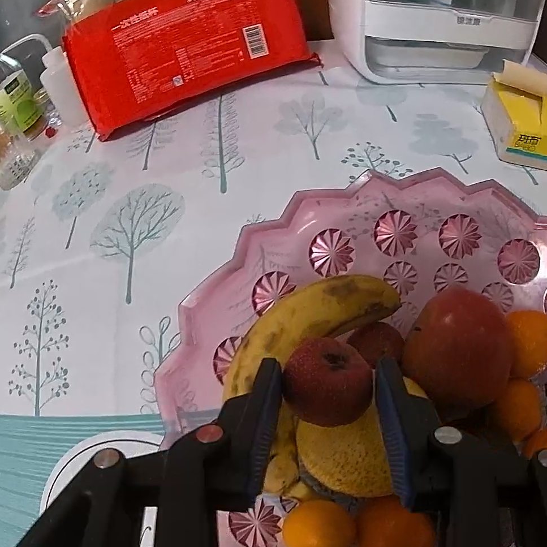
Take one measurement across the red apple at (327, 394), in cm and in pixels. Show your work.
True size ~ 3.2 cm
Endpoints: (327, 337), (327, 426)
Size in the image = 426 - 337 = 89 px
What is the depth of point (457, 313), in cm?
16.1
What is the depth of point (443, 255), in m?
0.216
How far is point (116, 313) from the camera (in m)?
0.238
